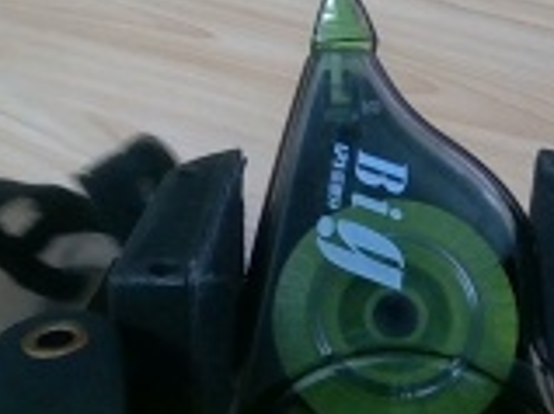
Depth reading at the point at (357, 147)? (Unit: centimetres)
About 8.7 centimeters from the camera.

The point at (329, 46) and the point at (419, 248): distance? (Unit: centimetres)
Somewhere around 3.0 centimeters.

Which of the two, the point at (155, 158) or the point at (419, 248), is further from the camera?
the point at (155, 158)

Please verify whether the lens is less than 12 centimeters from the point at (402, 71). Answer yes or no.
No

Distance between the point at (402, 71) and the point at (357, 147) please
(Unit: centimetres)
Close to 22.3 centimeters.

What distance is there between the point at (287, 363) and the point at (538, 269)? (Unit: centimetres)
Roughly 3.5 centimeters in a straight line.

